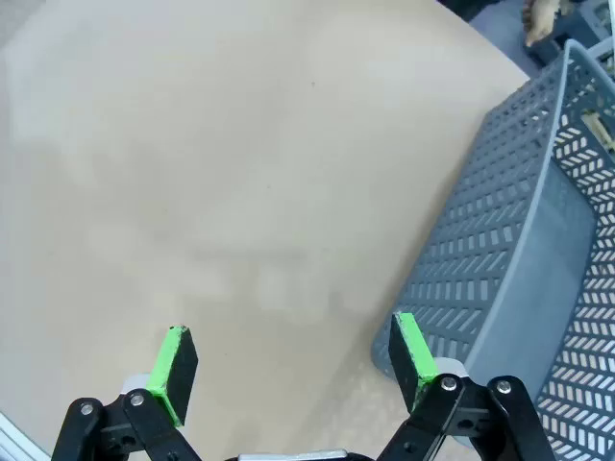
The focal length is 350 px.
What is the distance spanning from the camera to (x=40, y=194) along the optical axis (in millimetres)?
220

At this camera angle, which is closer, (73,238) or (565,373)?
(73,238)

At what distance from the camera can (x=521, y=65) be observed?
1.50 metres

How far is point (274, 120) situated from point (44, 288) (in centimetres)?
22.5

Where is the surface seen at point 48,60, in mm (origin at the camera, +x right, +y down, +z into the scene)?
(-242, -168, 229)

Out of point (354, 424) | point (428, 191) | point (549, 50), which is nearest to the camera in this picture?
point (354, 424)

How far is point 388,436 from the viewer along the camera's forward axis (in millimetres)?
253

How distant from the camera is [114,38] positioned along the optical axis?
24.4 cm

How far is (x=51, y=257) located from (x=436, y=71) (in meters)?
0.38

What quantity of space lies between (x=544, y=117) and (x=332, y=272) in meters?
0.19

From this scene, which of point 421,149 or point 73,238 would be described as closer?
point 73,238

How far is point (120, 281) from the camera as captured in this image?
0.747ft

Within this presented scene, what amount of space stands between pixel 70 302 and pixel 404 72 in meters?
0.34

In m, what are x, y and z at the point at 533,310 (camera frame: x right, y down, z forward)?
(0.222, 0.070, 0.290)

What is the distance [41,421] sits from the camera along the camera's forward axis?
198 millimetres

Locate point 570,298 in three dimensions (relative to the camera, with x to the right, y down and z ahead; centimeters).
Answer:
(28.7, 6.4, 30.3)

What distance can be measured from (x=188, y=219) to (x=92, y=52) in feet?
0.61

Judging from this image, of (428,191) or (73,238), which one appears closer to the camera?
(73,238)

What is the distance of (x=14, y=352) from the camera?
7.90 inches

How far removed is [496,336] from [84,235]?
0.35 metres

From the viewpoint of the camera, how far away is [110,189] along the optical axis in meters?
0.23

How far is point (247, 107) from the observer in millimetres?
260

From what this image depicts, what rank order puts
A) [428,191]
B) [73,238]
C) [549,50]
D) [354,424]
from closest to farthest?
[73,238]
[354,424]
[428,191]
[549,50]
